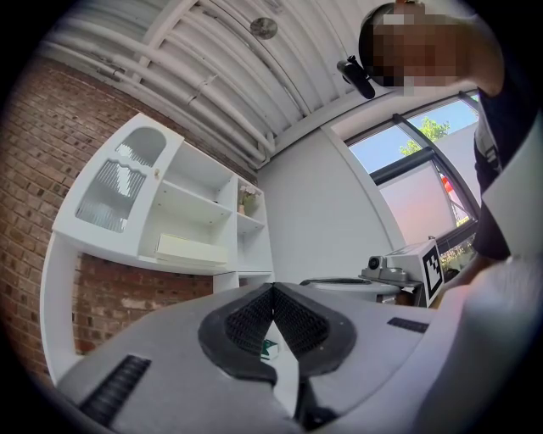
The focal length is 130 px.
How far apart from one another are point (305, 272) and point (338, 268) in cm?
26.0

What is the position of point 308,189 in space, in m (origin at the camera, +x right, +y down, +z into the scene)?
(0.351, -0.261, 1.237)

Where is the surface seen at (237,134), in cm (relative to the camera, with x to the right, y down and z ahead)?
(-36.9, -85.6, 119.1)

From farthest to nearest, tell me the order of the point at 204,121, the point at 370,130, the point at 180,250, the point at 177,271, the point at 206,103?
the point at 370,130 → the point at 204,121 → the point at 206,103 → the point at 177,271 → the point at 180,250

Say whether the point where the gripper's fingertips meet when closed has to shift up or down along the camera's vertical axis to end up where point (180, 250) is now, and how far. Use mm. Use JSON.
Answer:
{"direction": "down", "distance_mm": 56}

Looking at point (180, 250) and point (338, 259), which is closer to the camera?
point (180, 250)

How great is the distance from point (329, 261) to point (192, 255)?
904 millimetres

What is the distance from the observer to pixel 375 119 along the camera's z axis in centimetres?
122.6

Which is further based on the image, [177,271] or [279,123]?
[279,123]

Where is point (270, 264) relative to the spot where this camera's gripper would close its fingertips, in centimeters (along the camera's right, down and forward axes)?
(-2.7, 26.8, 70.5)

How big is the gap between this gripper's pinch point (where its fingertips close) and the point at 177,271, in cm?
67.8

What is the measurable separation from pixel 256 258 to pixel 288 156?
1326 mm

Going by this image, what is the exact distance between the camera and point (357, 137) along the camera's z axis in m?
1.416

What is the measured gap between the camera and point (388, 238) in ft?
2.314

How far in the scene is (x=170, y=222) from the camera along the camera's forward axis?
24.24 inches

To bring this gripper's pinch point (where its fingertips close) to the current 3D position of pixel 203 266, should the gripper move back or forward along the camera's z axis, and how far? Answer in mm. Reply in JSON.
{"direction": "forward", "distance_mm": 353}

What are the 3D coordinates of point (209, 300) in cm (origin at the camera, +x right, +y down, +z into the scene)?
(-4.3, 5.8, 7.3)

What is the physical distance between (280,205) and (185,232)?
955 mm

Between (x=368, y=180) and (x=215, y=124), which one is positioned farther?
(x=215, y=124)

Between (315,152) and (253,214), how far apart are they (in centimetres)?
100.9

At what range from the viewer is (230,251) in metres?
0.629

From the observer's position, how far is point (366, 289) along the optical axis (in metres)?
0.095

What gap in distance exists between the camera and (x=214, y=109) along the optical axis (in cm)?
100.0

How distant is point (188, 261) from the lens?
38.9cm

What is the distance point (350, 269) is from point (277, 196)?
1030mm

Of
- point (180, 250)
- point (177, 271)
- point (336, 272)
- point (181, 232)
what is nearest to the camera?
point (180, 250)

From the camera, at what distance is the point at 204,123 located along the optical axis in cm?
105.1
